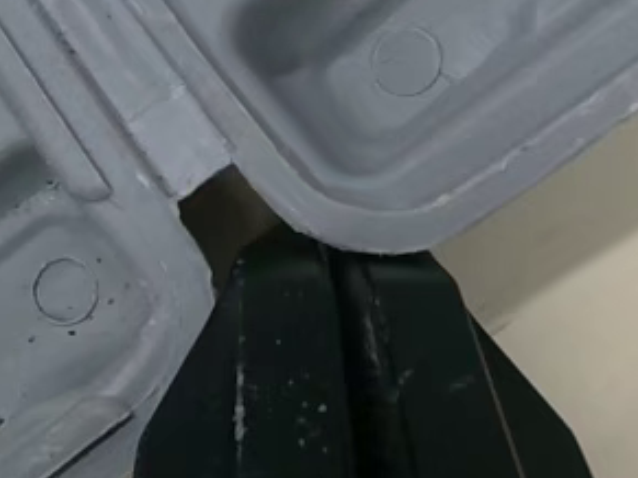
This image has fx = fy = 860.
distance from camera to pixel (x=386, y=347) (mm): 73
camera depth of pixel (x=303, y=286) (mm): 80
more remote of pixel (x=16, y=384) and pixel (x=308, y=463): pixel (x=16, y=384)
pixel (x=191, y=356)–pixel (x=183, y=240) distance (mm): 13
pixel (x=183, y=240) distance from lens (mm): 81
sensor-to-pixel (x=191, y=356) distance (mm): 73
pixel (x=575, y=441) observed depth (mm): 69
distance between pixel (x=308, y=463) and pixel (x=386, y=347) (mm): 14
